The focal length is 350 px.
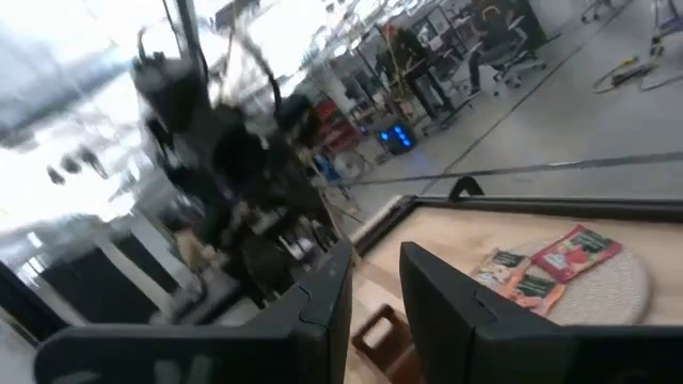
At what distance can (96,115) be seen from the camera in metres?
3.866

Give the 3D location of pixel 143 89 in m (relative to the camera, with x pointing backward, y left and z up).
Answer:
(-0.330, 0.191, 0.100)

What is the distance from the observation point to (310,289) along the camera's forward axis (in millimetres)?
73

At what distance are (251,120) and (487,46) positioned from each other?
16.911ft

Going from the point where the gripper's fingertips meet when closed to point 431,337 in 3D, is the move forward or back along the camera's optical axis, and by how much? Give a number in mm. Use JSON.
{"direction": "back", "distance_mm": 30}

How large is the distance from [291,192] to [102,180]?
468.6 centimetres

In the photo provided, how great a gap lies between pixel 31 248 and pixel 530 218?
4.770 meters

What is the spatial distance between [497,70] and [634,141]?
308.6cm

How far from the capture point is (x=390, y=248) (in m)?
0.764

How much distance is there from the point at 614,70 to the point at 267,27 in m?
3.859

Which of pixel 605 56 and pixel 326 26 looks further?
pixel 326 26

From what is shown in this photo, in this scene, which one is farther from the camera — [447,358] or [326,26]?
[326,26]

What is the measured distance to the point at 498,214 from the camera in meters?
0.593

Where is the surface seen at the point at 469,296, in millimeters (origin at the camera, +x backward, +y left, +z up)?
(-70, -26, -21)

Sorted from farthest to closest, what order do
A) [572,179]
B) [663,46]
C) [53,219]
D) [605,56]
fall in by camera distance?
[53,219], [605,56], [663,46], [572,179]

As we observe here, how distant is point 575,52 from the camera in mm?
3963

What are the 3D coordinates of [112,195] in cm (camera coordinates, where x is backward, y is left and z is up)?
(-416.4, 278.5, -2.2)

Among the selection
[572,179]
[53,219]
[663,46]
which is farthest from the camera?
[53,219]

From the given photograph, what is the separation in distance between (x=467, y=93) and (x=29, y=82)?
5.108 meters

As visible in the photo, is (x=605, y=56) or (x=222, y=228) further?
(x=605, y=56)

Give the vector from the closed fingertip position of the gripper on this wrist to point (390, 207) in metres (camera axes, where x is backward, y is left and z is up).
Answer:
(-0.832, -0.116, -0.018)

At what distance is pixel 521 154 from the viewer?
2789 mm

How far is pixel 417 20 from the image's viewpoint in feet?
15.576

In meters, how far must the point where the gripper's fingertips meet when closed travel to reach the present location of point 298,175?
0.258

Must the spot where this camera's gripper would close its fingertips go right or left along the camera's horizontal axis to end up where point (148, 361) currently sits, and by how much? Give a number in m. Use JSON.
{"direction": "left", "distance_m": 0.031}

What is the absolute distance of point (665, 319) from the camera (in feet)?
0.965

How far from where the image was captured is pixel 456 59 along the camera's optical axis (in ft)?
15.709
